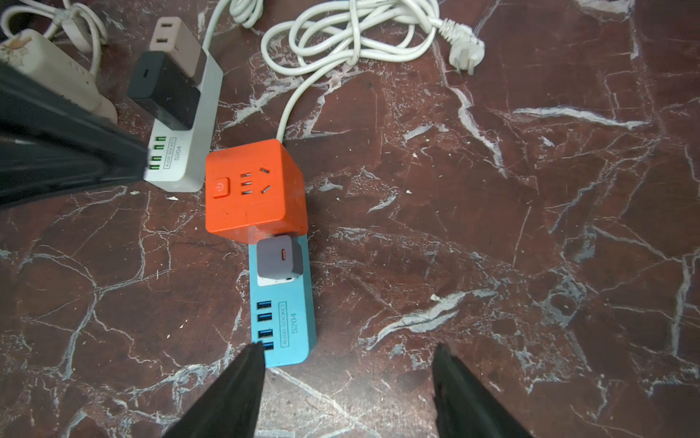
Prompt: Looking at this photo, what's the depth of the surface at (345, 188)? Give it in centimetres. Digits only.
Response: 26.8

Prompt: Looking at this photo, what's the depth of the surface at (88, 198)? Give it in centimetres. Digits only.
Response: 29.4

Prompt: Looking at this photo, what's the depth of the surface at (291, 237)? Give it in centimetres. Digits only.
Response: 19.8

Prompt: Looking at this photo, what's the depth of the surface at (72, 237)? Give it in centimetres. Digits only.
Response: 28.3

